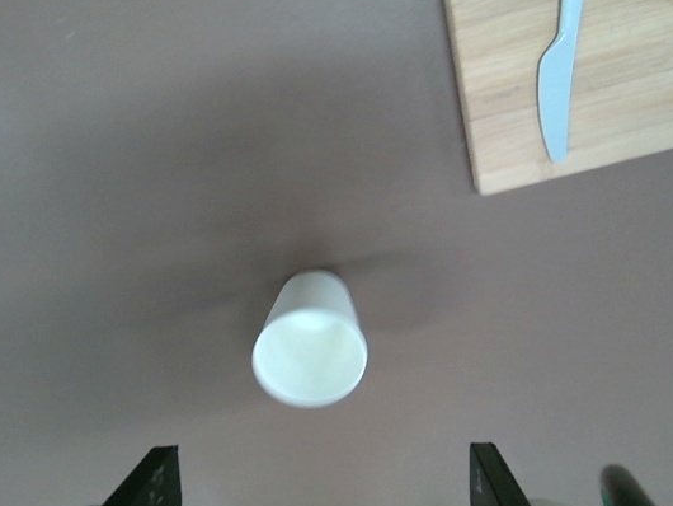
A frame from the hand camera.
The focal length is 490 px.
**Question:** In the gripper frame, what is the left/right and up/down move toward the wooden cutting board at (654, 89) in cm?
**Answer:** 21.4cm to the right, 16.3cm up

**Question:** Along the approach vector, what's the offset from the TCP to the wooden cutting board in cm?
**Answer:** around 18.4cm

